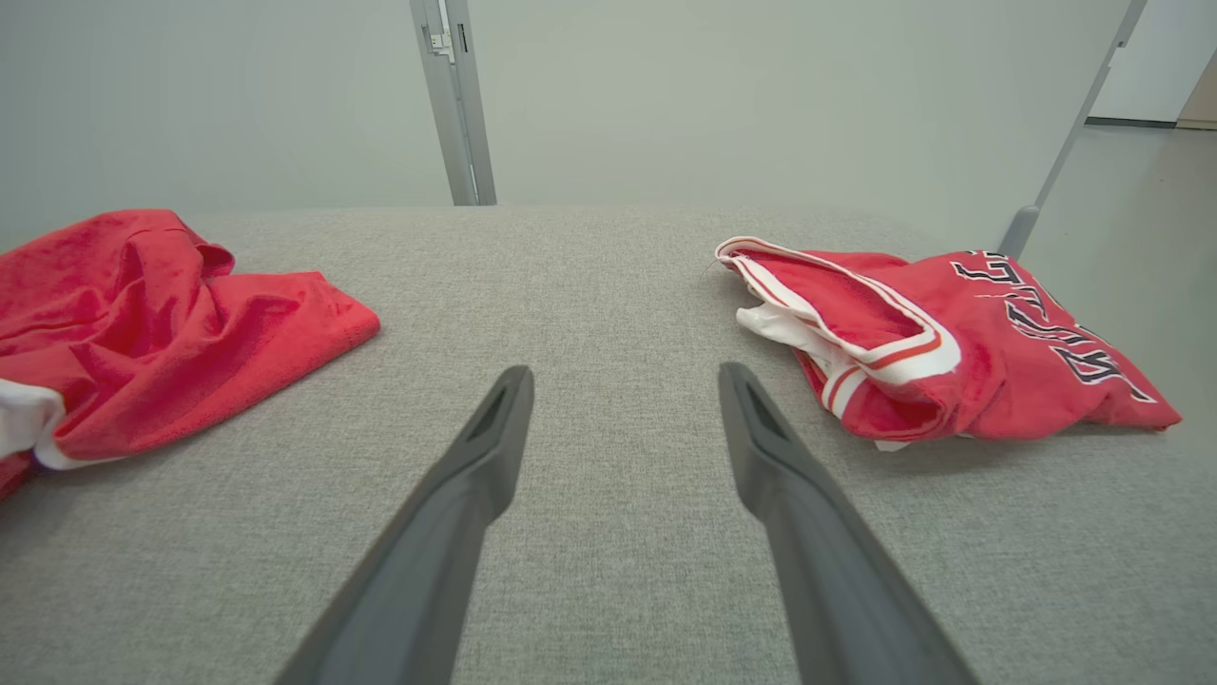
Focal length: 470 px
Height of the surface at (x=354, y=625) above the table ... 0.121 m.
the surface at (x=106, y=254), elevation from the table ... 0.046 m.
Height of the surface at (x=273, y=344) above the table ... 0.017 m.
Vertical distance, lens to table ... 0.182 m.
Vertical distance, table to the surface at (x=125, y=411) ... 0.029 m.
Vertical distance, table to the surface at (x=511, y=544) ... 0.000 m.
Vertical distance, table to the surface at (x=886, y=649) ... 0.120 m.
